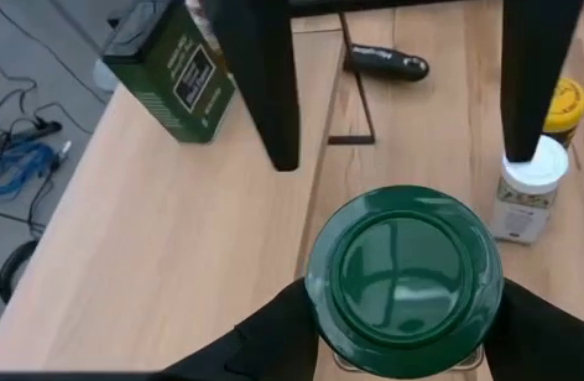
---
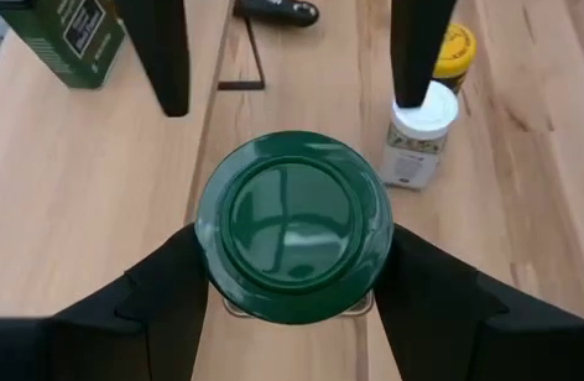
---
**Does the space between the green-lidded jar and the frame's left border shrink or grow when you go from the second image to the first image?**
grow

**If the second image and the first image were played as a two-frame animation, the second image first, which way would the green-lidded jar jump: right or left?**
right

